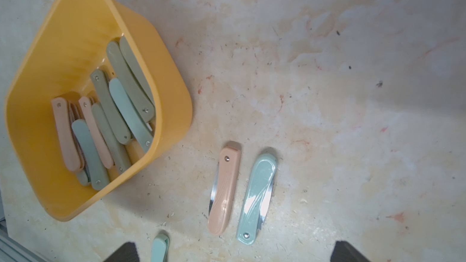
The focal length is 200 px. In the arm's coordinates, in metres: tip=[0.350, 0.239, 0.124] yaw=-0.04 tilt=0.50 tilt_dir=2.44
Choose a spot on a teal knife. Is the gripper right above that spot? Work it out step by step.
Teal knife: pixel (259, 188)
Going straight down, the gripper lands at: (283, 168)
Error right in the picture: about -0.021 m
Error up in the picture: about -0.020 m
Picture right, in the arm's axes = (cos(yaw), sin(yaw)) = (cos(-0.04), sin(-0.04)) = (0.999, -0.040)
Picture up, in the arm's axes = (-sin(yaw), cos(yaw)) = (0.040, 0.999)
Move = error right * picture right + error up * picture up = -0.021 * (0.999, -0.040) + (-0.020) * (0.040, 0.999) = (-0.022, -0.019) m
New position = tip + move = (0.350, 0.239) + (-0.022, -0.019) = (0.328, 0.220) m
Length of the move = sqrt((-0.022)^2 + (-0.019)^2) = 0.029 m
Lined up (within 0.02 m)? 0.029 >= 0.02, so no
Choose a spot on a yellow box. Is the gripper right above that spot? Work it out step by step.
Yellow box: pixel (86, 20)
Going straight down, the gripper lands at: (283, 168)
Error right in the picture: about -0.194 m
Error up in the picture: about 0.134 m
Picture right, in the arm's axes = (cos(yaw), sin(yaw)) = (cos(-0.04), sin(-0.04)) = (0.999, -0.040)
Picture up, in the arm's axes = (-sin(yaw), cos(yaw)) = (0.040, 0.999)
Move = error right * picture right + error up * picture up = -0.194 * (0.999, -0.040) + 0.134 * (0.040, 0.999) = (-0.188, 0.142) m
New position = tip + move = (0.350, 0.239) + (-0.188, 0.142) = (0.162, 0.381) m
Length of the move = sqrt((-0.188)^2 + 0.142^2) = 0.236 m
Lined up (within 0.02 m)? 0.236 >= 0.02, so no
